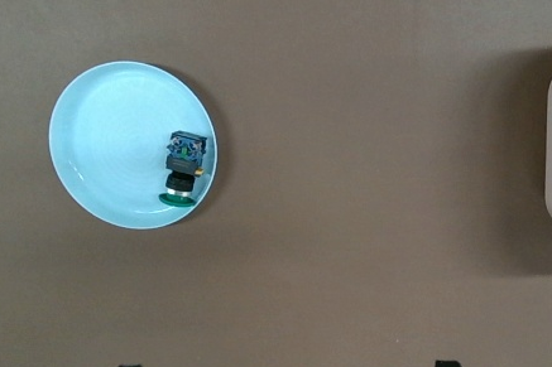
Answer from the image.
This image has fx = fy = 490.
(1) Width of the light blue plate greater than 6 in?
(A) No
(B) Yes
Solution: B
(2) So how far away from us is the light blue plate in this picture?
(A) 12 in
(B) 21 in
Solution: B
